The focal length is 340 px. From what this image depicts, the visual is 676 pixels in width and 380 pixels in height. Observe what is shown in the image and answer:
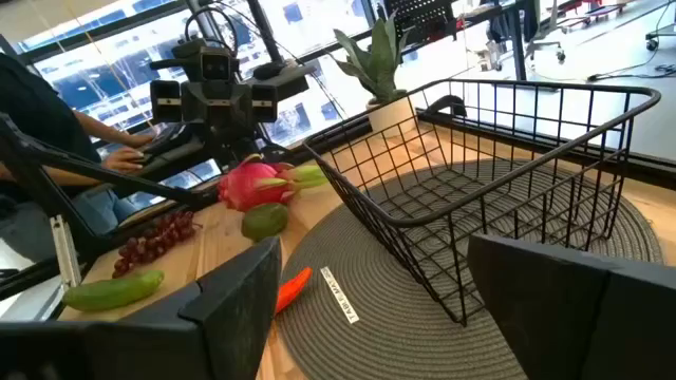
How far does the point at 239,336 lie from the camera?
74mm

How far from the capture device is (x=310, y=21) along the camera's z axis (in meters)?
3.612

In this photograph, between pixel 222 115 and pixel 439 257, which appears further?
pixel 222 115

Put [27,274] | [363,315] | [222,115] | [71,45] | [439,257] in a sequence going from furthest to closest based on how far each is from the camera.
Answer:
[71,45] → [27,274] → [222,115] → [439,257] → [363,315]

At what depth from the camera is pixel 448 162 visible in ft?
1.780

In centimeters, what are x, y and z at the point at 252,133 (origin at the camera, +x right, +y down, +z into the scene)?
(-19.0, -11.8, 71.1)

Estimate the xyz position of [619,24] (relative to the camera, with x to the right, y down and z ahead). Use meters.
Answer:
(2.950, -1.773, 3.623)

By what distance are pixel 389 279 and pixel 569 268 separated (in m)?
0.299

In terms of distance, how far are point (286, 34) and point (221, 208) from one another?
3.475 metres

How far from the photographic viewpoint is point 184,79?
0.609m

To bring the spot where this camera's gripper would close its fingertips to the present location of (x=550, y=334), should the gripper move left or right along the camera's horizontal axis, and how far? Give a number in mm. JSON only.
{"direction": "right", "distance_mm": 32}

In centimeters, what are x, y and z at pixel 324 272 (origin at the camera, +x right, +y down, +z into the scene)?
(-2.3, 9.6, 39.8)

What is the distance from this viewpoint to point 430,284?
327 mm

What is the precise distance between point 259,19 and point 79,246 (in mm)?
1049

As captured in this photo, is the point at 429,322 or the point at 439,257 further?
the point at 439,257

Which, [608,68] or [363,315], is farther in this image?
[608,68]

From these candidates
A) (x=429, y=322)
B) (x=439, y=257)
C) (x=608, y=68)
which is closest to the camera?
(x=429, y=322)

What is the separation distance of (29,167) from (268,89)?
0.451 meters

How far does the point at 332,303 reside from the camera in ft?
1.151

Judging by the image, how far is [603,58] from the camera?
3396mm

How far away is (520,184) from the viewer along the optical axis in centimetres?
42.1

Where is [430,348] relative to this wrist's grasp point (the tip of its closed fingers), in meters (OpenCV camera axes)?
(0.058, 0.108, 0.161)

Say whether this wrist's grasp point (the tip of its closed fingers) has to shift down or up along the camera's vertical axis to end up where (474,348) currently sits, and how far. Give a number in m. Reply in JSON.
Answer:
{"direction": "down", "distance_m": 0.103}

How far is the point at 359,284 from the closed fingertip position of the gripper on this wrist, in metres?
0.266

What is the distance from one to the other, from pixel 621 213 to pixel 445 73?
11.401 feet

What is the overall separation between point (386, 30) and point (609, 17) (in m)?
4.534

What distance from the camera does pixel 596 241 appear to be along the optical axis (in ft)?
1.005
